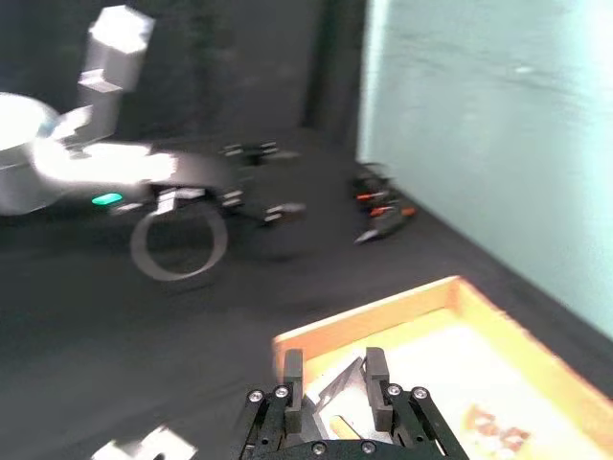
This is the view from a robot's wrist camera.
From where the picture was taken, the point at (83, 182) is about 33 cm away.
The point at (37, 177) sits 33 cm from the camera.
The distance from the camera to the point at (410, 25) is 91 cm.
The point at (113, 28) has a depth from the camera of 25 cm.
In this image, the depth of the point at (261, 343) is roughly 35 cm.
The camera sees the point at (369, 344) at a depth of 35 cm.
